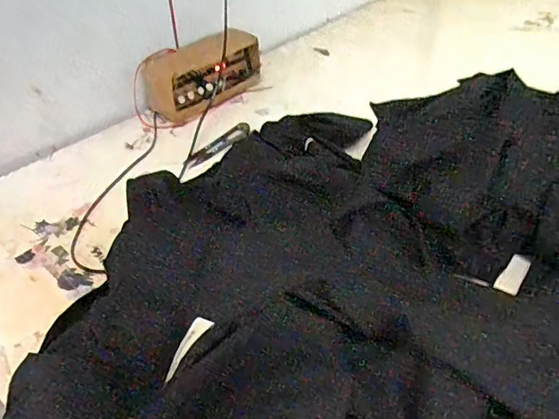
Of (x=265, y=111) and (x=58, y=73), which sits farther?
(x=265, y=111)

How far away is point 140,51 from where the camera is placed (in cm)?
76.3

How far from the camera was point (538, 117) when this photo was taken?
0.598m

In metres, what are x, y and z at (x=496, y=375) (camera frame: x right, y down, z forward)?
(0.184, 0.141, 0.433)

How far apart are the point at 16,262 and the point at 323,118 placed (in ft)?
1.323

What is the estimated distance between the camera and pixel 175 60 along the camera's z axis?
0.720 metres

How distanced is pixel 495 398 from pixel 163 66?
1.891 ft

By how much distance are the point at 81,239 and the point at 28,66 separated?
0.803 ft

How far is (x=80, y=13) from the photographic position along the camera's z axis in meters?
0.665

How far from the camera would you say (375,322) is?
0.446 metres

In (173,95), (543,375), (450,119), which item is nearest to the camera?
(543,375)

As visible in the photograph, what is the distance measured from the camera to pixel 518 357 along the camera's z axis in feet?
1.429

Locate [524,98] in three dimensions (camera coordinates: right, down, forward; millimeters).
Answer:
(308, -140, 645)

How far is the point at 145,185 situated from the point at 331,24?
2.120ft

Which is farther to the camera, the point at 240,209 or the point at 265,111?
the point at 265,111

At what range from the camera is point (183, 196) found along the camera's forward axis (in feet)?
1.549

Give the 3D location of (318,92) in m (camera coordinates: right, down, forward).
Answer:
(0.059, -0.180, 0.779)

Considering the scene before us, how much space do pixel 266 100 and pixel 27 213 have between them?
0.377m

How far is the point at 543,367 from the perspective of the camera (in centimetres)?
43.0

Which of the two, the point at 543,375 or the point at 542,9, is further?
the point at 542,9

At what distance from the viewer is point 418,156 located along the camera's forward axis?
1.821 ft

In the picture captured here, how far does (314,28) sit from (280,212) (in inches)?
24.31

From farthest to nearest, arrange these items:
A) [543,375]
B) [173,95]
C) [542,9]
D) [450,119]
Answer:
[542,9]
[173,95]
[450,119]
[543,375]
